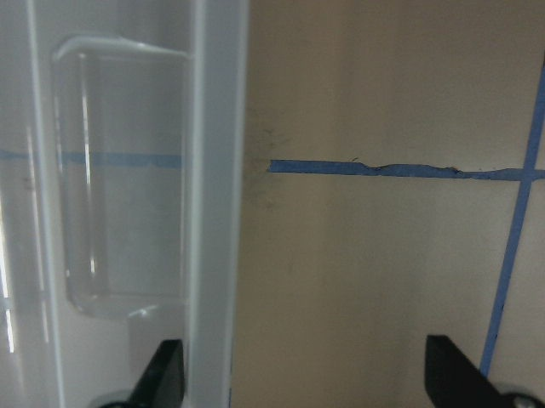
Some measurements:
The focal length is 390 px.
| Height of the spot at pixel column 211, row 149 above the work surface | 2.1 inches. |
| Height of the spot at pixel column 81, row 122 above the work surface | 0.0 inches. |
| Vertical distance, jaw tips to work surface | 6.3 inches. |
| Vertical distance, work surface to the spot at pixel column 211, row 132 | 2.1 inches. |
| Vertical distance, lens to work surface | 11.7 inches. |
